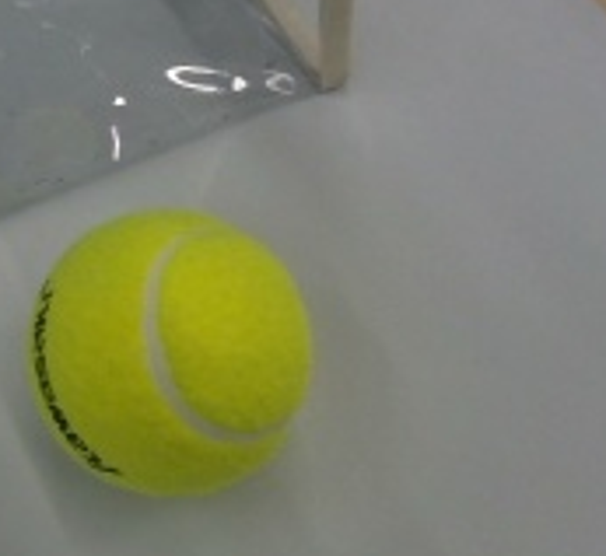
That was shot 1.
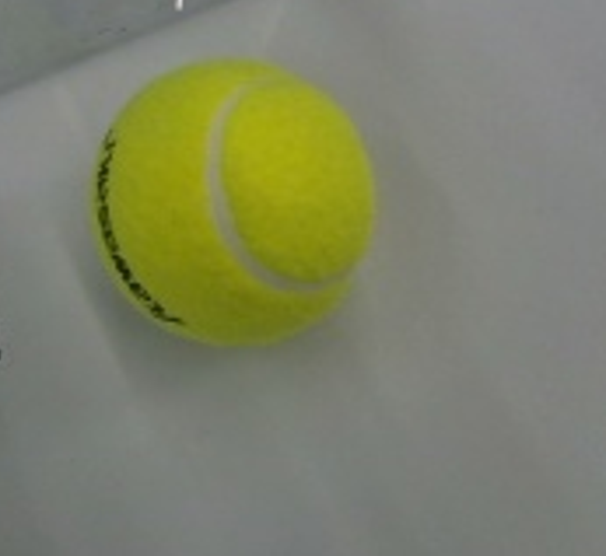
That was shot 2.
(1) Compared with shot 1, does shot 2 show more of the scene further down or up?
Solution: down
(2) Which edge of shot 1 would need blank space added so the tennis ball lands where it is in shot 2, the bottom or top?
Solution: bottom
